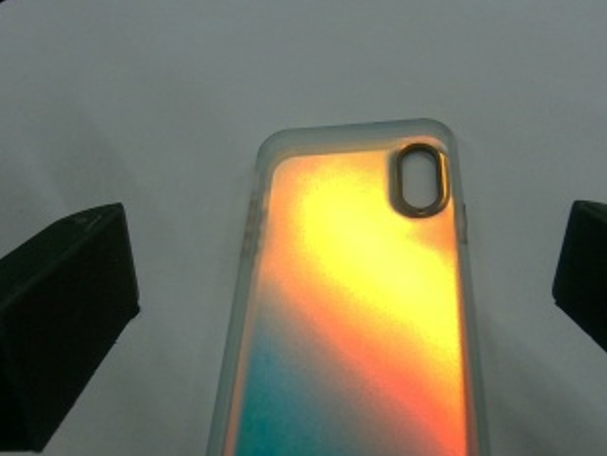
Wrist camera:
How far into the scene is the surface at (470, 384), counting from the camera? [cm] 11.8cm
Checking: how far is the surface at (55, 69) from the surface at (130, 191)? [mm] 115mm
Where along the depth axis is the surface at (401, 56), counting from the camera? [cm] 19.2cm
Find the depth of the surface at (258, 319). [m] 0.141m
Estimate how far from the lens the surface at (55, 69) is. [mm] 240mm
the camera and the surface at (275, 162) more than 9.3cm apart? yes
